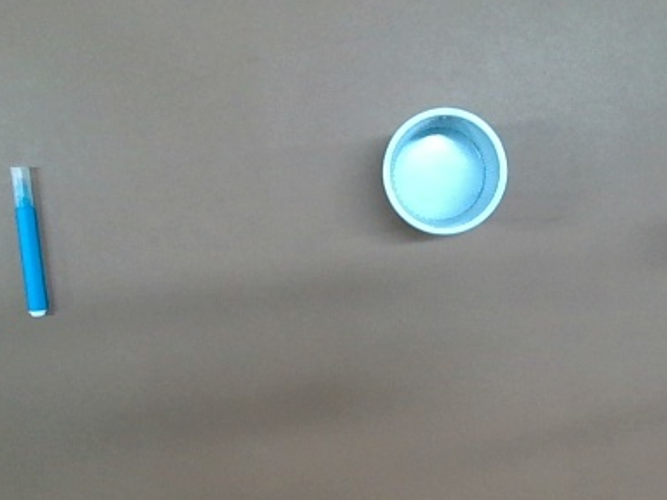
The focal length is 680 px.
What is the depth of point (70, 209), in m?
0.59
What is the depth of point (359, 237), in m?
0.60
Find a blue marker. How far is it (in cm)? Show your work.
Pixel: (20, 175)
Edges: (20, 168), (39, 315)
Apparent span = √((39 − 20)² + (315 − 168)²) = 148 px
Actual span ≈ 12.9 cm
Depth = focal length × actual span ÷ apparent span = 680 × 12.9 ÷ 148 = 59.3 cm
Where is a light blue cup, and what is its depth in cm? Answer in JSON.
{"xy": [444, 169], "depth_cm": 56.1}
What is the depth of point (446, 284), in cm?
60.5
